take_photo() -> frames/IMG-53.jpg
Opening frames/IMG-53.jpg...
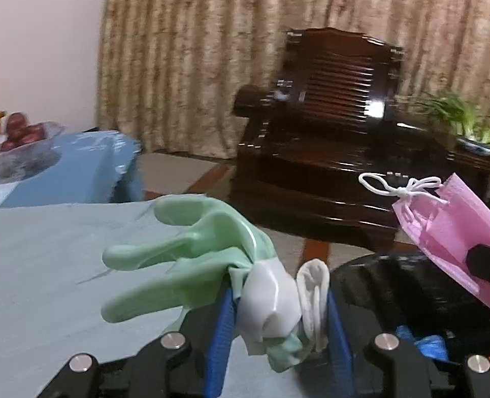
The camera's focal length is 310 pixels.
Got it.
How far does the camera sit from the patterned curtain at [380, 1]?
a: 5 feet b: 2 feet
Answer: a
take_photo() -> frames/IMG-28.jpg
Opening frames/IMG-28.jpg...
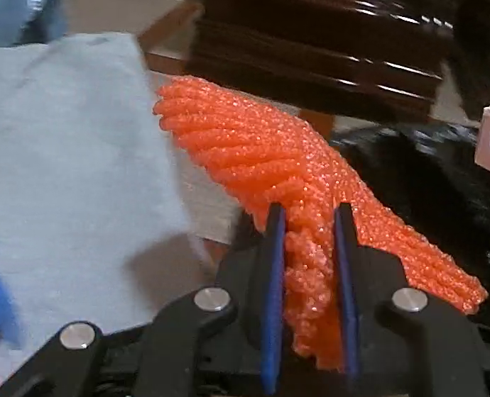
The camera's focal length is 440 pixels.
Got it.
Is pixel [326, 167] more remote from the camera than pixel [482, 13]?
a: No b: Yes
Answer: a
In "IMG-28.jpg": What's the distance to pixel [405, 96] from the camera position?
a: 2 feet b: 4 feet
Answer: b
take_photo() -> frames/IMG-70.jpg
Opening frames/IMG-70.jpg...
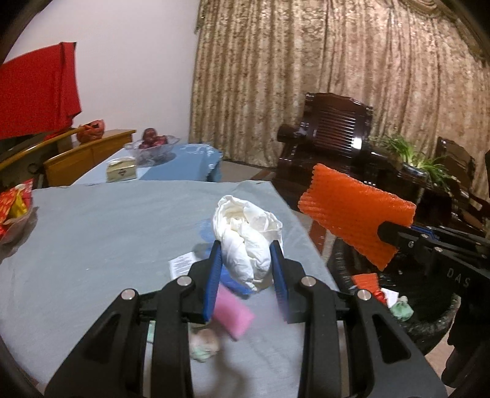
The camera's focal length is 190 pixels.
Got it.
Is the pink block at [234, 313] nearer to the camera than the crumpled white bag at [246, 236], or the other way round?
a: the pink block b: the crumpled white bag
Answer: b
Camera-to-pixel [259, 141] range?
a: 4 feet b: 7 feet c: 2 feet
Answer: b
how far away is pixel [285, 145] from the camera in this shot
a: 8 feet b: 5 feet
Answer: b
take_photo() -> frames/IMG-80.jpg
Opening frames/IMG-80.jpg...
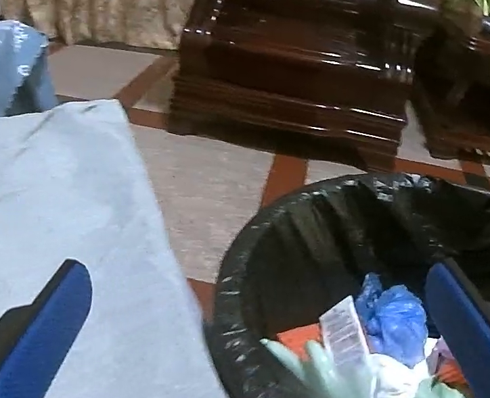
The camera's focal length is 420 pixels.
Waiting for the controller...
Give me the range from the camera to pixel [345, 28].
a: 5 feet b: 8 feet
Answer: a
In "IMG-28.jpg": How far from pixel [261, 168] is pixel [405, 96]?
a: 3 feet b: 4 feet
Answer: b
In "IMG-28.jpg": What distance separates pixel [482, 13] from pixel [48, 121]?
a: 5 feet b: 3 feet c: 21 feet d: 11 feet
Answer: a
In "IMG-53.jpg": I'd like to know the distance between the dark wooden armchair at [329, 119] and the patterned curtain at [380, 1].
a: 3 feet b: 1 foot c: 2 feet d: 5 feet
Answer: a
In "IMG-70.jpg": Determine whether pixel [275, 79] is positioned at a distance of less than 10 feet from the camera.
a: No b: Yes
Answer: b
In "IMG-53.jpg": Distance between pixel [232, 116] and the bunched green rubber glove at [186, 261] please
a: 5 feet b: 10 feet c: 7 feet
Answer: c
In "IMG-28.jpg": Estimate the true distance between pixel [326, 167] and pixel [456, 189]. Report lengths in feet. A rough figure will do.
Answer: 1 foot
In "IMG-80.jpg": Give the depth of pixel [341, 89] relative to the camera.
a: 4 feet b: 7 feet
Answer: a
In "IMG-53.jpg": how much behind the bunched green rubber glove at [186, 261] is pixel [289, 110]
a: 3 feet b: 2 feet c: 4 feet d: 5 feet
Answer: d
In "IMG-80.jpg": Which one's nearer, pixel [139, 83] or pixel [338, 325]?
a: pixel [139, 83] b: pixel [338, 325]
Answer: b
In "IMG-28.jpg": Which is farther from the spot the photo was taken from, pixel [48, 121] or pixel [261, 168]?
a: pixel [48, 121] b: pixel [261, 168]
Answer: a
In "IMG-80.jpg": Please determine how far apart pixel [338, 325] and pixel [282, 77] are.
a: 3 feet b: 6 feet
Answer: a
